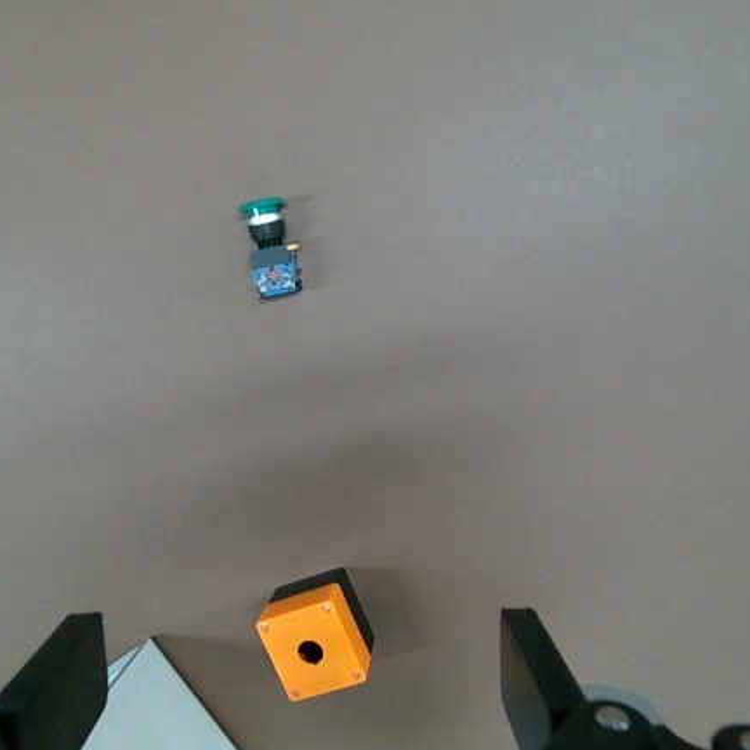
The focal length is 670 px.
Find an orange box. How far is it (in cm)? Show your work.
Position in the image: (315, 631)
Edge pixels: (295, 583), (338, 689)
Apparent size = sqrt((338 - 295)**2 + (689 - 583)**2) = 114 px
Actual size ~ 9.6 cm
Depth = focal length * actual size / apparent size = 670 * 9.6 / 114 = 56.4 cm
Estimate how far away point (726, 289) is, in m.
0.514
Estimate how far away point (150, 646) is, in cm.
64.8
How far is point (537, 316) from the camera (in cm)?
54.1
